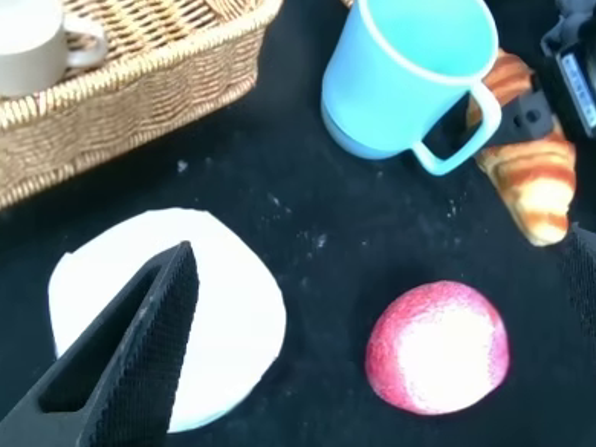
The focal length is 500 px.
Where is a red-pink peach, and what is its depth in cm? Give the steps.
Position in the image: (437, 349)
Opposite edges: (369, 383), (501, 317)
Size in pixels = sqrt((501 - 369)**2 + (383 - 317)**2) = 148 px
Physical size ~ 7.5 cm
Distance = focal length * physical size / size in pixels = 500 * 7.5 / 148 = 25.3 cm
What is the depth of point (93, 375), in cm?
8.1
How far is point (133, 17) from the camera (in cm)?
29.4
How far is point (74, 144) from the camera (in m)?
0.238
